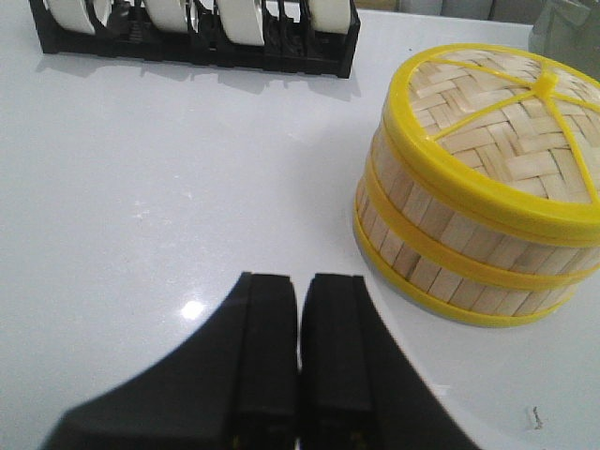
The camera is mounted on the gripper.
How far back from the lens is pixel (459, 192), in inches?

Around 12.1 in.

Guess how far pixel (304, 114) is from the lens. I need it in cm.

Somewhere near 57.7 cm.

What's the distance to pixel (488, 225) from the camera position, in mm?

309 mm from the camera.

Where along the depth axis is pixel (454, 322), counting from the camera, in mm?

About 390 mm.

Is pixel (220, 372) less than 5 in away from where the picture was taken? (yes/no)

Yes

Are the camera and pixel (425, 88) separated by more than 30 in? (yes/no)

No

